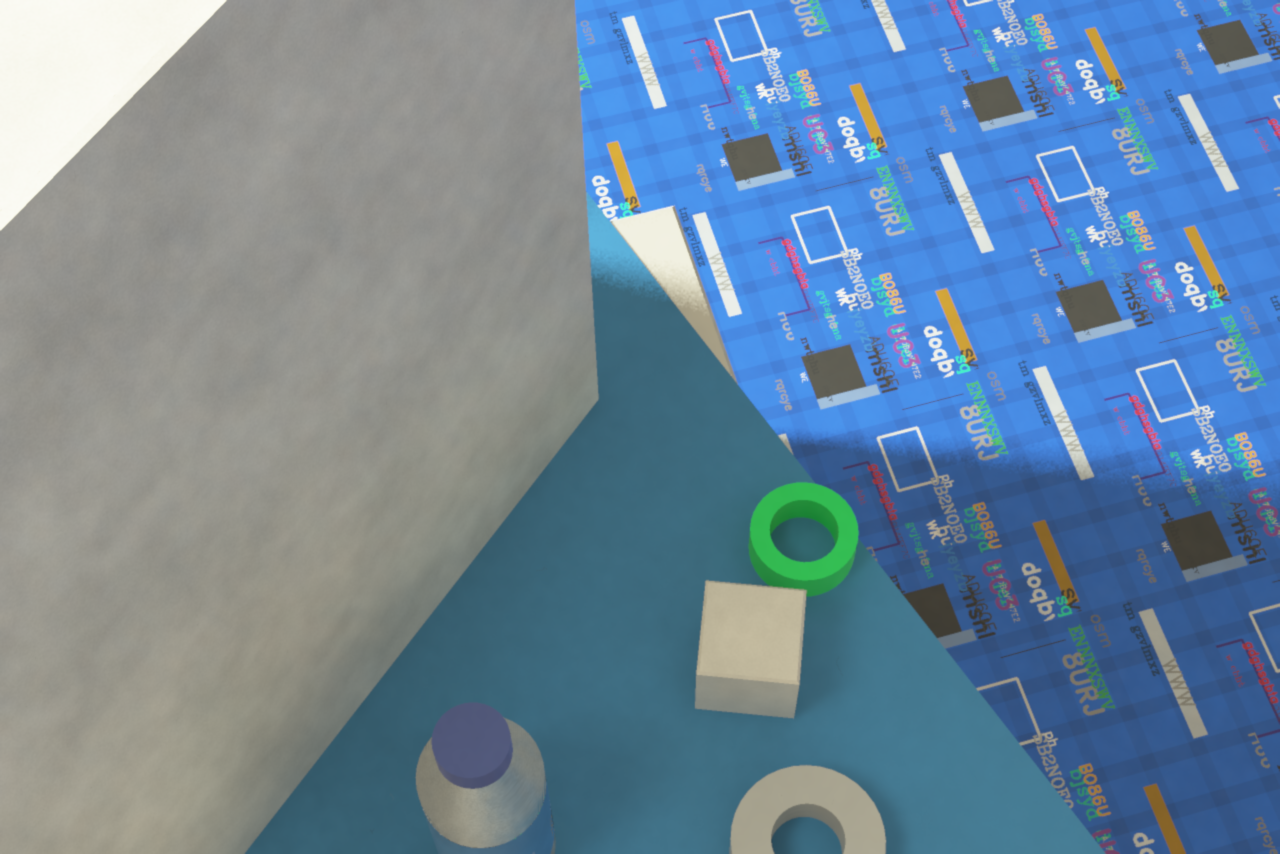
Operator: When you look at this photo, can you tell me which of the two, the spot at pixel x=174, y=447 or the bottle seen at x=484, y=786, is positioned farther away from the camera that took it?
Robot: bottle seen at x=484, y=786
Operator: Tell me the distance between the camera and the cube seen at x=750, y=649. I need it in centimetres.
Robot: 87.3
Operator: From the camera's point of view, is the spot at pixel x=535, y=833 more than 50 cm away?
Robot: Yes.
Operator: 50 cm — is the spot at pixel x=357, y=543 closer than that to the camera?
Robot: No.
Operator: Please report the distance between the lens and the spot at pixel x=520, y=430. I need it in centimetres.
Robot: 90.8
